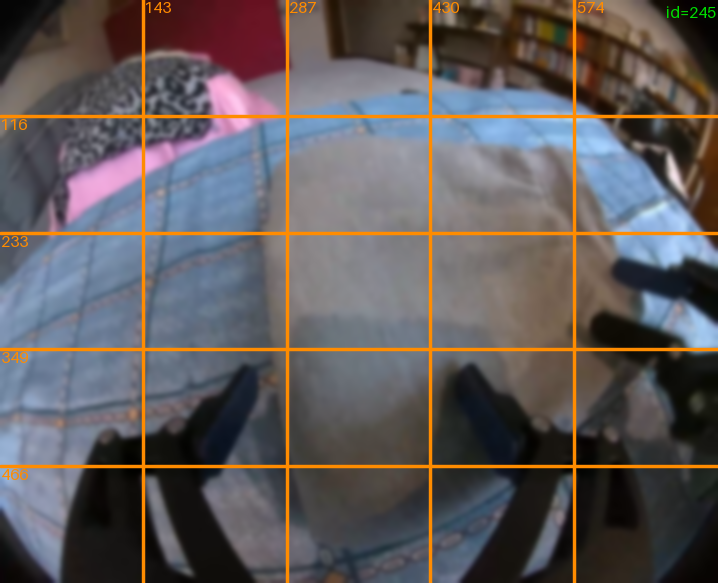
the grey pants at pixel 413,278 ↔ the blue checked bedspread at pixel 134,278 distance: 10.4 inches
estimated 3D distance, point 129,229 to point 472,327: 14.0 inches
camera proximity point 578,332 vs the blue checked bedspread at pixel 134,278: point 578,332
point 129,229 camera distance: 9.4 inches
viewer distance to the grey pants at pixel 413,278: 5.0 inches
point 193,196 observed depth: 10.0 inches
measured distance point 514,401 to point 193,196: 12.8 inches
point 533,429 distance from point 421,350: 2.2 inches
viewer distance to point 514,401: 3.1 inches
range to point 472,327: 4.7 inches
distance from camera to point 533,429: 2.5 inches
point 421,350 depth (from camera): 4.3 inches
